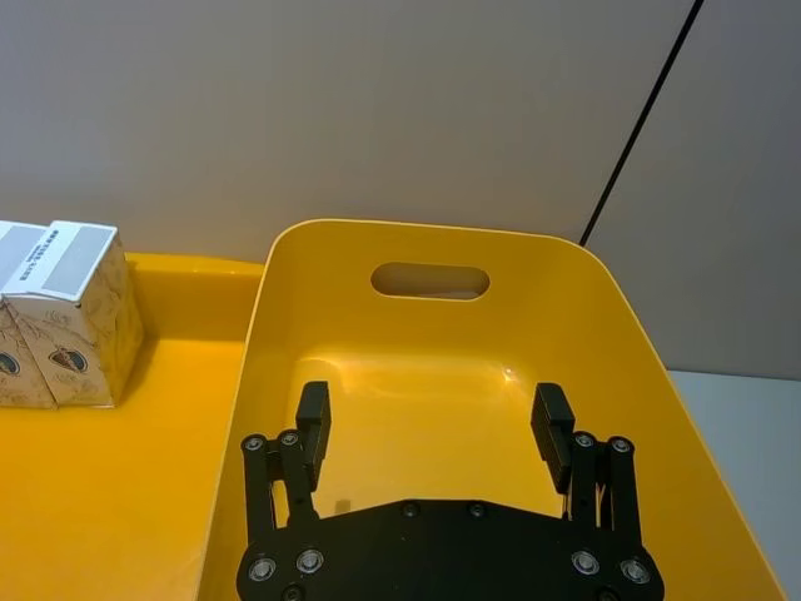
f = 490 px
Query: I'd like to know the width of the white carton at pixel (70, 301).
A. 0.137 m
B. 0.096 m
C. 0.068 m
D. 0.048 m
Result: C
Query: Distance of the shallow yellow tray at pixel (107, 495) relative to the small yellow bin at pixel (432, 374)?
A. 0.221 m
B. 0.114 m
C. 0.428 m
D. 0.059 m
Result: A
Query: Roughly how long would you say the white carton at pixel (70, 301) is?
A. 0.058 m
B. 0.113 m
C. 0.030 m
Result: B
Query: Which has the larger distance to the camera, the small yellow bin at pixel (432, 374) or the shallow yellow tray at pixel (107, 495)?
A. the shallow yellow tray
B. the small yellow bin
Result: B
Query: the depth at the white carton at pixel (70, 301)?
A. 0.142 m
B. 0.081 m
C. 0.247 m
Result: C
